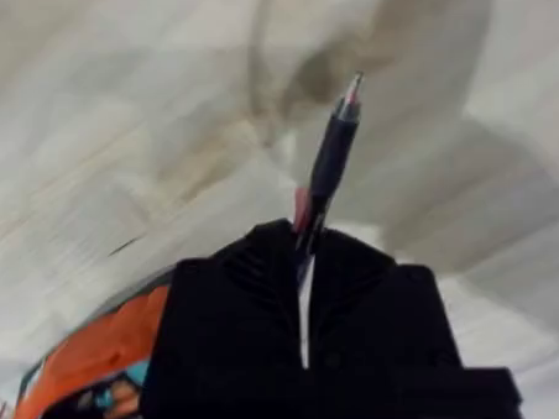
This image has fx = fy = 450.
Looking at the point at column 447, row 118 and the point at column 120, row 204, what sits nearer the lens is the point at column 447, row 118.
The point at column 110, row 33 has a depth from the camera of 29.2 cm.
The nearer to the camera, of the point at column 555, row 286 and the point at column 99, row 209, is the point at column 555, row 286.
From the point at column 349, row 46 to the point at column 555, row 286 it is 20.2 cm.
